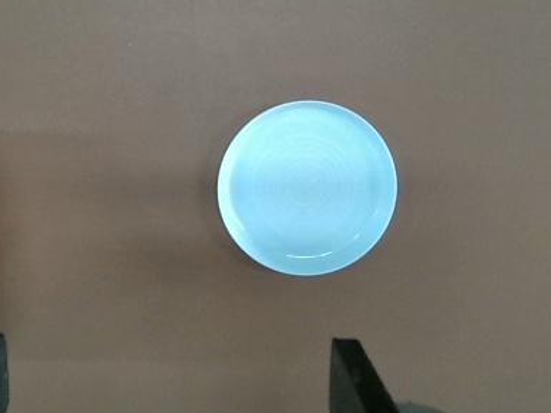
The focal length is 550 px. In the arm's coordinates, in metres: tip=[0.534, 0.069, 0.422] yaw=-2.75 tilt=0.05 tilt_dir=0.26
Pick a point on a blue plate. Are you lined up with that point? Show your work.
Blue plate: pixel (306, 173)
Where the gripper would land: (217, 162)
Gap right in the image ~ 0.095 m
Gap up in the image ~ -0.012 m
Image right, in the arm's axes = (cos(yaw), sin(yaw)) = (cos(-2.75), sin(-2.75)) = (-0.924, -0.382)
Image up, in the arm's axes = (-sin(yaw), cos(yaw)) = (0.382, -0.924)
Move = gap right * image right + gap up * image up = 0.095 * (-0.924, -0.382) + (-0.012) * (0.382, -0.924) = (-0.092, -0.025) m
New position = tip + move = (0.534, 0.069) + (-0.092, -0.025) = (0.442, 0.044) m
Length of the move = sqrt((-0.092)**2 + (-0.025)**2) = 0.095 m
Lined up (within 0.02 m)? 0.095 >= 0.02, so no
